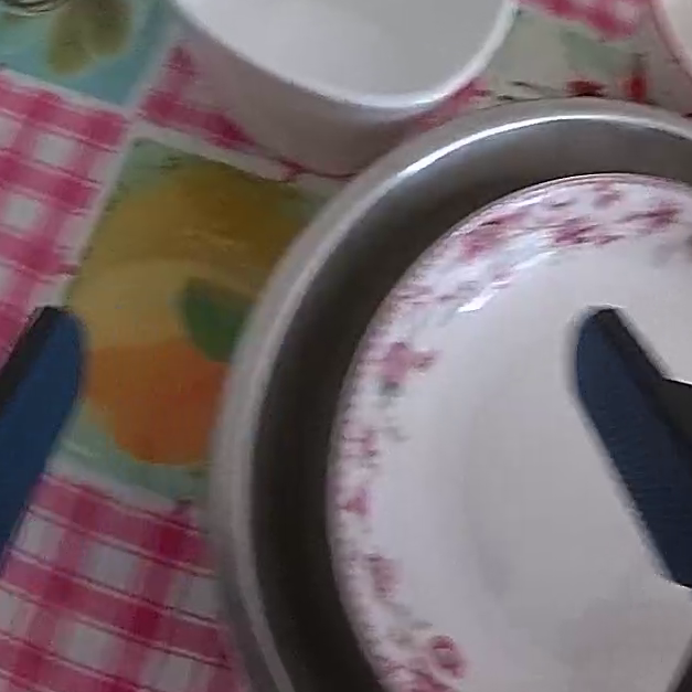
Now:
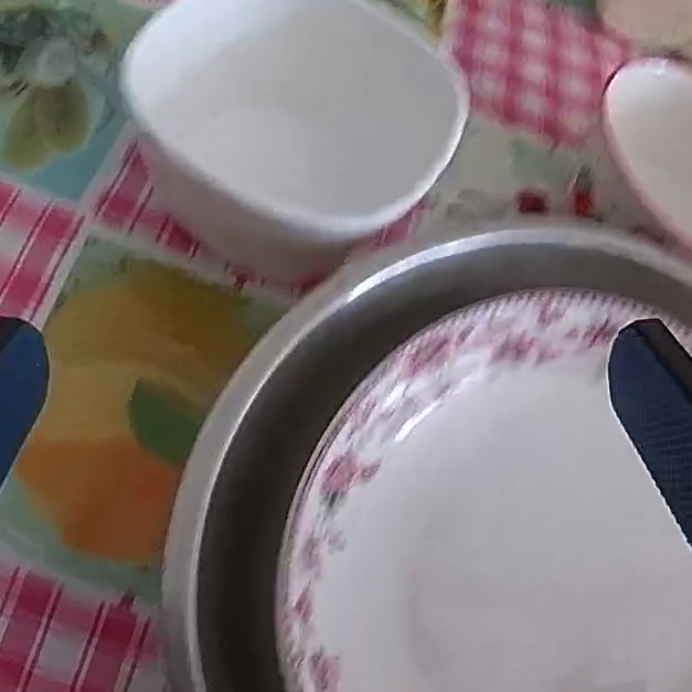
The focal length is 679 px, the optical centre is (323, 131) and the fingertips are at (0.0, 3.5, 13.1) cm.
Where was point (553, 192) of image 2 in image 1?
[606, 80]
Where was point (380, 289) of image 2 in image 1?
[431, 170]
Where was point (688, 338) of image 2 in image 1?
out of view
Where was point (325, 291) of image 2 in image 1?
[374, 174]
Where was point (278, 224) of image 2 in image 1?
[327, 107]
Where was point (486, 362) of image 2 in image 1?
[544, 246]
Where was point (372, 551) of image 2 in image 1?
[432, 444]
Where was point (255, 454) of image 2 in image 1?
[304, 344]
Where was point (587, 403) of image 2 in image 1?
[651, 285]
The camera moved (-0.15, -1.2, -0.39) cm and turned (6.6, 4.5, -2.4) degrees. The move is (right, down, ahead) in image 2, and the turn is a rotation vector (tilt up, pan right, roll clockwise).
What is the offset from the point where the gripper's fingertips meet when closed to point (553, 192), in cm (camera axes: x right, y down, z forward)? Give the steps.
Same point in image 1: (606, 80)
Lens distortion: too large to triangulate
Depth by eye ≈ 30.6 cm
Right of the camera ≈ 10.8 cm
Down from the camera ≈ 2.9 cm
Offset = (right, down, depth) - fingertips = (10.8, 2.9, 30.6) - (0.0, 3.5, 13.1) = (10.8, -0.6, 17.5) cm
Between the fingers? no
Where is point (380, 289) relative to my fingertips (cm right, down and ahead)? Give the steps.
Same point in image 1: (431, 170)
Lens distortion: too large to triangulate
Depth by eye ≈ 18.9 cm
Right of the camera = (x - centre x) × depth / focal length = (380 - 323) × 18.9 / 679 = 1.6 cm
Down from the camera = (y - centre y) × depth / focal length = (289 - 131) × 18.9 / 679 = 4.4 cm
Offset = (right, down, depth) - fingertips = (1.6, 4.4, 18.9) - (0.0, 3.5, 13.1) = (1.6, 0.9, 5.8) cm
Between the fingers? no
